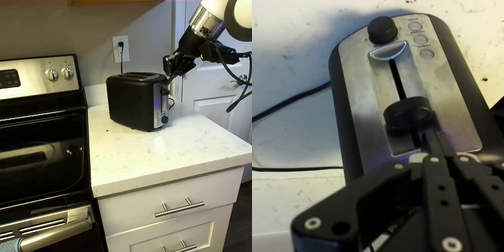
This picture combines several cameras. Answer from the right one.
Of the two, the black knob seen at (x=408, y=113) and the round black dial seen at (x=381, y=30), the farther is the round black dial.
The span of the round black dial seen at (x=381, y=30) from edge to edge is 2.6 cm.
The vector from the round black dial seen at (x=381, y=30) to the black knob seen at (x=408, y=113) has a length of 9.0 cm.
